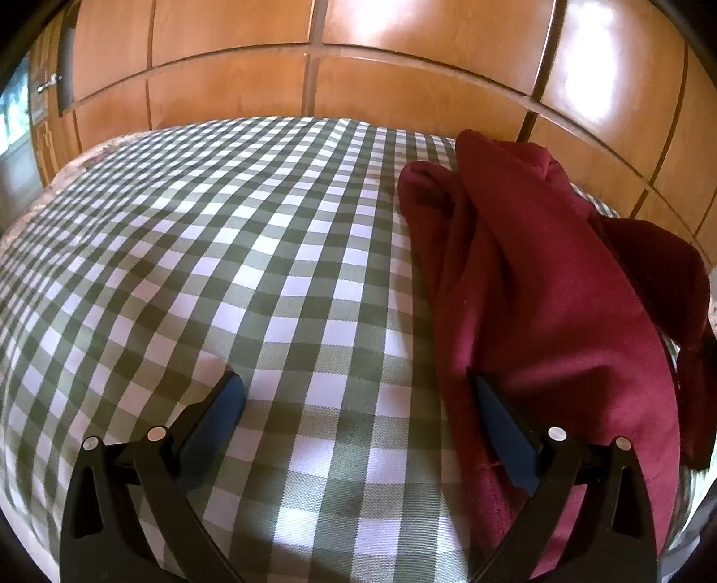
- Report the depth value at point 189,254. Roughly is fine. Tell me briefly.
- Around 0.15 meters.
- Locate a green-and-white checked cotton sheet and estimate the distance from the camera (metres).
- 269,278, 0.15 meters
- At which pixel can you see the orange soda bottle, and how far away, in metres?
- I'd need a view that shows the orange soda bottle, and this one doesn't.
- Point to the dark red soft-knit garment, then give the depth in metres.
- 551,287, 0.11 meters
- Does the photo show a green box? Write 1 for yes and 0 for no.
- 0
